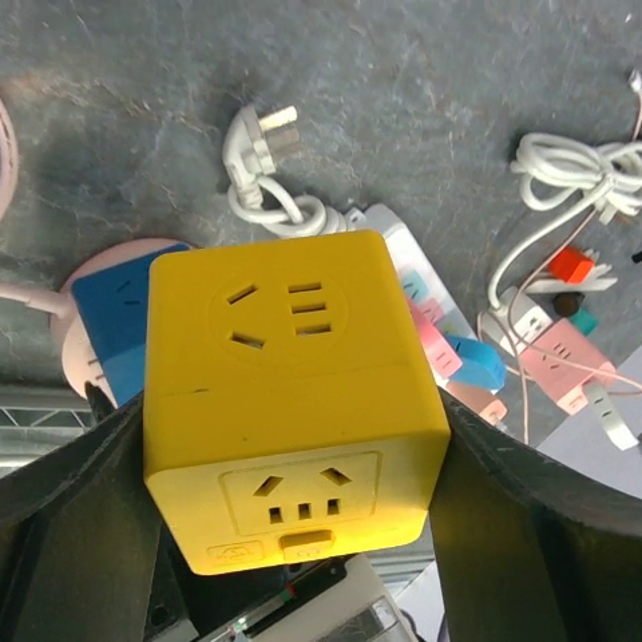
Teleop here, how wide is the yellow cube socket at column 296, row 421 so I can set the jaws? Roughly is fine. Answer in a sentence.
It measures about 58 millimeters.
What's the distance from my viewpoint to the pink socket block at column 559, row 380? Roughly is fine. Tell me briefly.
Depth: 527 millimeters.
